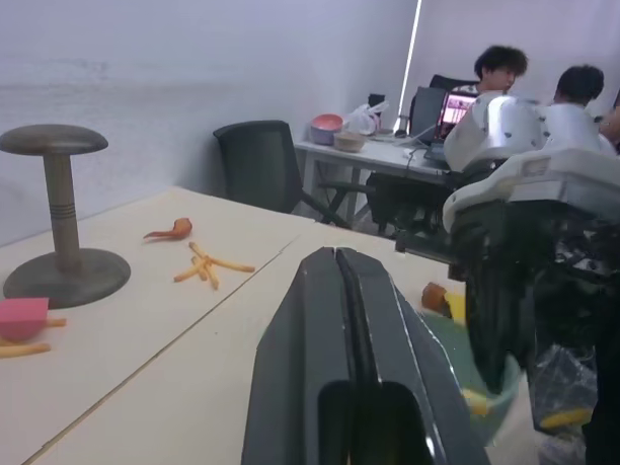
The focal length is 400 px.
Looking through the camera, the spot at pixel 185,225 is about 70.5 cm away.
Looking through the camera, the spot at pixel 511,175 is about 20.2 cm away.
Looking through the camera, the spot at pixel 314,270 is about 8.1 cm away.
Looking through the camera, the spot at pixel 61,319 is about 43.4 cm away.
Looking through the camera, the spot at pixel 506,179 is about 20.4 cm away.
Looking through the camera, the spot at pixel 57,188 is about 44.8 cm away.
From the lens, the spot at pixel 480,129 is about 26.7 cm away.
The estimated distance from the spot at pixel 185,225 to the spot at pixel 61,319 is 29.7 cm.
